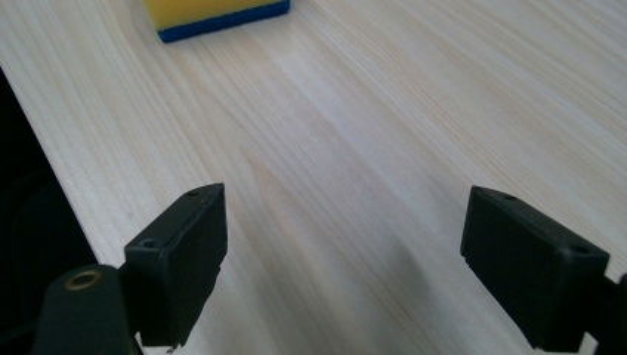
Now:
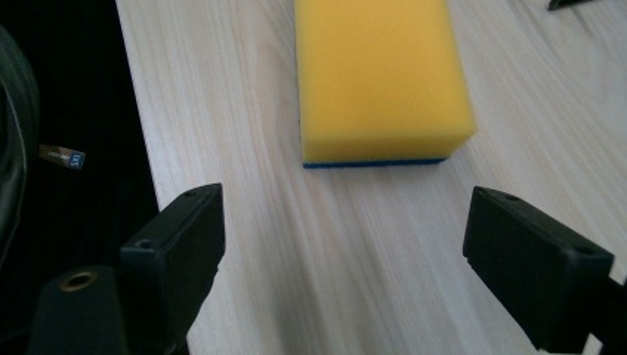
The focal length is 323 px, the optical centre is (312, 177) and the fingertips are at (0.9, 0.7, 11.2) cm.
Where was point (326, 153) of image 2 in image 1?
[173, 13]
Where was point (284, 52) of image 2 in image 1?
out of view
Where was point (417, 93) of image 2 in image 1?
out of view
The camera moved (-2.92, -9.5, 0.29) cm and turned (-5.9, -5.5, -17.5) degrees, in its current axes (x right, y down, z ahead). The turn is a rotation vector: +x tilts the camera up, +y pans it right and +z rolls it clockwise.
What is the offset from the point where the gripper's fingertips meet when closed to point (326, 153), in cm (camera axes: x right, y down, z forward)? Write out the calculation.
In image 1: (173, 13)
Lens distortion: small
With the camera's turn undone = (173, 13) rotated by (5.9, 5.5, 17.5) degrees = (262, -57)
Shift in y = -57 − 153 = -210 px
Pixels from centre = -57 − 177 = -234 px
Depth = (focal length × move down − pixels from centre × move ahead) ÷ shift = (323 × (-9.5) − (-234) × 0.29) ÷ (-210) = (-3068.5 − (-67.86)) ÷ (-210) = -3000.64 ÷ (-210) = 14.3 cm
Right of the camera = (x − centre x) × depth ÷ focal length = (326 − 312) × 14.3 ÷ 323 = 0.6 cm
Down from the camera = (y − centre y) × depth ÷ focal length = (153 − 177) × 14.3 ÷ 323 = -1.1 cm
Offset = (right, down, depth) − fingertips = (0.6, -1.1, 14.3) − (0.9, 0.7, 11.2) = (-0.3, -1.8, 3.1) cm
Between the fingers? no
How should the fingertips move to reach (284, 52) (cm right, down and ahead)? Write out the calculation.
In image 1: out of view, so can't triangulate
Estimated depth ≈ 17.3 cm
Right of the camera = (x − centre x) × depth ÷ focal length = (284 − 312) × 17.3 ÷ 323 = -1.5 cm
Down from the camera = (y − centre y) × depth ÷ focal length = (52 − 177) × 17.3 ÷ 323 = -6.7 cm
Offset = (right, down, depth) − fingertips = (-1.5, -6.7, 17.3) − (0.9, 0.7, 11.2) = (-2.4, -7.4, 6.1) cm
Between the fingers? no
